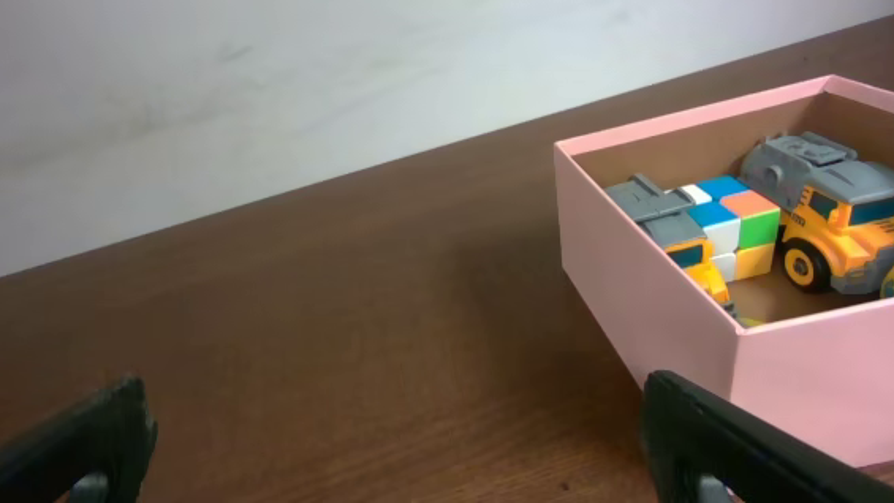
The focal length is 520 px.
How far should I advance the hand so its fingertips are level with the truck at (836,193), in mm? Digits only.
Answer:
192
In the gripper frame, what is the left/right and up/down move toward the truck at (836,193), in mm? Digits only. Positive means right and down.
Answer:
(245, 40)
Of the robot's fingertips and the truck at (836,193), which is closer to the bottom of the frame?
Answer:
the robot's fingertips
